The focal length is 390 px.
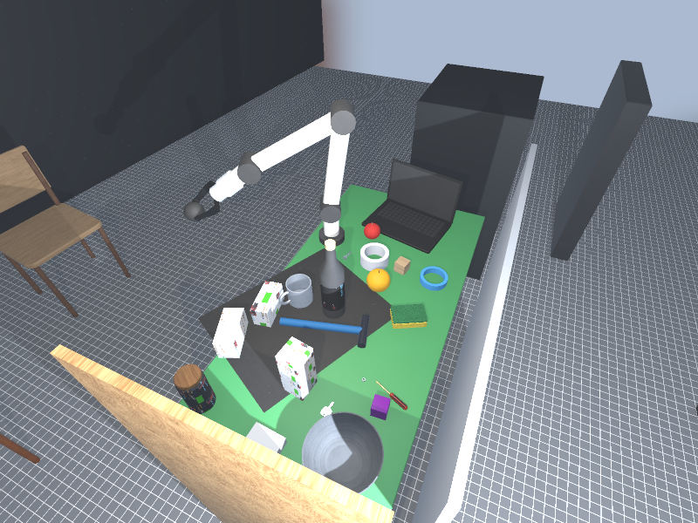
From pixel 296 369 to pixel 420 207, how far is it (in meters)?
0.950

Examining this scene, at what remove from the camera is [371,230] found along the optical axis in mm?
1502

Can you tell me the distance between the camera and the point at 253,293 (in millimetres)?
1349

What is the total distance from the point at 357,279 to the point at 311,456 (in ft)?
2.045

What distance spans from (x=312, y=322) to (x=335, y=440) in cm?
36.7

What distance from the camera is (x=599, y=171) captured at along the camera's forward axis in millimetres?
2202

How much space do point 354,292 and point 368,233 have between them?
0.907 feet

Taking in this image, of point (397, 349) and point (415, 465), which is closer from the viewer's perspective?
point (397, 349)

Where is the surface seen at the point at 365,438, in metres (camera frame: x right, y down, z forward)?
(0.040, 0.443, 0.971)

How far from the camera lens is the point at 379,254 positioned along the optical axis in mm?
1477

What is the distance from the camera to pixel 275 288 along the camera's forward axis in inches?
49.81

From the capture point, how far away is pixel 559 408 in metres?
1.931

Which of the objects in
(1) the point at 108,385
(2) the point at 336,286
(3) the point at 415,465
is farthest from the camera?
(3) the point at 415,465

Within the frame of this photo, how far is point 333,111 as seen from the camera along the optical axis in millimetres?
1166

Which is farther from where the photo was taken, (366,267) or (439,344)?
(366,267)

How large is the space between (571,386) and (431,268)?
1230 mm

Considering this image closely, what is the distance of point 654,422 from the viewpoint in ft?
6.160

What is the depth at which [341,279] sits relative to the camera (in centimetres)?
115.5

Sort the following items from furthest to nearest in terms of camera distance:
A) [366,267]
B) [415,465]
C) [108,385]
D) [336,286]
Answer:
1. [415,465]
2. [366,267]
3. [336,286]
4. [108,385]

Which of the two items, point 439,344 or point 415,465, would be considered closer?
point 439,344

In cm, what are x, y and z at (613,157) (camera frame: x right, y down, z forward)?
(145.5, -57.3, 212.6)

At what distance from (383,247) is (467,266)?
0.317m

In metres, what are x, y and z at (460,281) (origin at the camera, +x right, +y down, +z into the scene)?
(0.397, 0.070, 1.381)
